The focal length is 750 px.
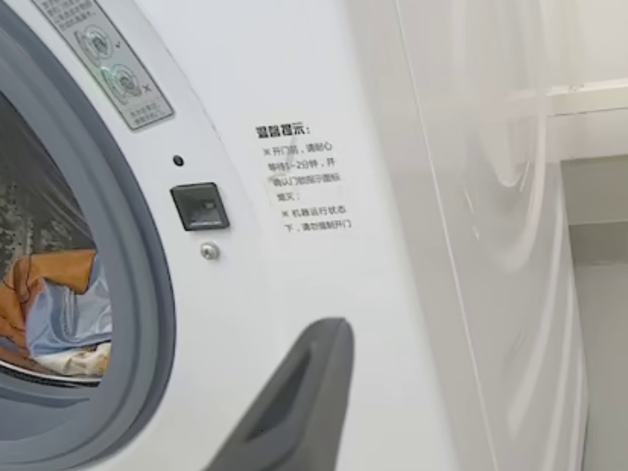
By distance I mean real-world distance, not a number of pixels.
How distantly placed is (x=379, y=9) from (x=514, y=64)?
23.5 centimetres

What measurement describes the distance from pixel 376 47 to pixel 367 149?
38 mm

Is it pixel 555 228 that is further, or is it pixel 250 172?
pixel 555 228

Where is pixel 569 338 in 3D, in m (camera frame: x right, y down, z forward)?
(0.234, 0.097, 0.659)

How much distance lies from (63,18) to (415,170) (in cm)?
15.2

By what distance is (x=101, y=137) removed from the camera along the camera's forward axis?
341 millimetres

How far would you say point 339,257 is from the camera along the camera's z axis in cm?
30.3

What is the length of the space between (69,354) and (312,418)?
495mm

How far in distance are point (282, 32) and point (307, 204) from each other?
0.220ft

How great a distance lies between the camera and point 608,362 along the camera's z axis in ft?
2.639

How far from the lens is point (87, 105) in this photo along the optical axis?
33.6 centimetres

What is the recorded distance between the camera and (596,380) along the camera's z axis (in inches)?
30.89

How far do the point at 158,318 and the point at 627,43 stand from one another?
2.683ft

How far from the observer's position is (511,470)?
423mm

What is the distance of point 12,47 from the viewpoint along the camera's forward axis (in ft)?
1.084

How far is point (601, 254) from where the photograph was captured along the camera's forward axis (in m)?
0.976

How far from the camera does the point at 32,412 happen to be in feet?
1.638

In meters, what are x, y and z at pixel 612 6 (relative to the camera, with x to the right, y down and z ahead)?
(0.398, -0.312, 0.940)

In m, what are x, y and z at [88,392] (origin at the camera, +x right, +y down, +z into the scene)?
(-0.148, 0.106, 0.539)
